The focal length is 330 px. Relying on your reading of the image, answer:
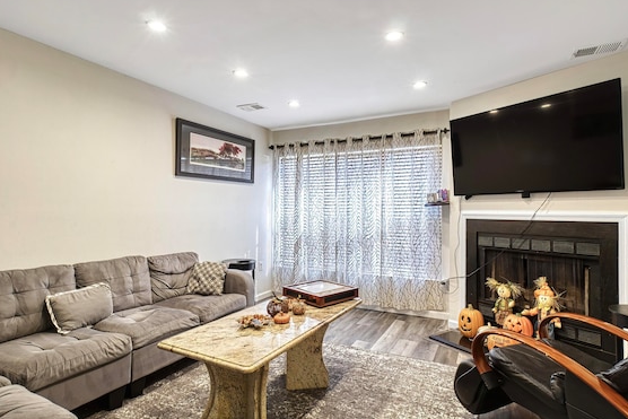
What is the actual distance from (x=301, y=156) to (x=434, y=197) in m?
2.03

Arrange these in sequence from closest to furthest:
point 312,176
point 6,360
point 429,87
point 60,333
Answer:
point 6,360 → point 60,333 → point 429,87 → point 312,176

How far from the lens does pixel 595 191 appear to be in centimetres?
282

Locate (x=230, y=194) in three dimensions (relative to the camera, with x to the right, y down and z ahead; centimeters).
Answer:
(-112, -20, 449)

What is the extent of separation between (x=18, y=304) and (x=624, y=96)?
4.79 m

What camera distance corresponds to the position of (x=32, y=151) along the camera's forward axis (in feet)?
8.41

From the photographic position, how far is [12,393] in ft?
5.02

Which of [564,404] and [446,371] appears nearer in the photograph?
[564,404]

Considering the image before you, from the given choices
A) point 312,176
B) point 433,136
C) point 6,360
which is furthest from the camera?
point 312,176

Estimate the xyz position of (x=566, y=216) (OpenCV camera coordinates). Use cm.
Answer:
(226, 6, 296)

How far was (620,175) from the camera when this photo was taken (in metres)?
2.62

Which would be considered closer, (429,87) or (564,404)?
(564,404)

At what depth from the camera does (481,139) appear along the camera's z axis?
3.42 metres

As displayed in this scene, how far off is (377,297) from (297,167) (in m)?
2.18

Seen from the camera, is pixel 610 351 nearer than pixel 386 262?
Yes

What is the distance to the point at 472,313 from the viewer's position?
3.46 metres

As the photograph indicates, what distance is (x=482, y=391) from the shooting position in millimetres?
1921

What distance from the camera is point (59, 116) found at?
2.73 m

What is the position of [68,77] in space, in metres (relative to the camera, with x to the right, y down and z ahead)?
(-2.04, -1.10, 2.79)

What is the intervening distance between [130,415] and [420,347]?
2513 mm

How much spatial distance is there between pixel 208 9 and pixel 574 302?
12.7ft

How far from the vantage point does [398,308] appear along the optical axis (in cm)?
434

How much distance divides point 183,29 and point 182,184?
1830 mm
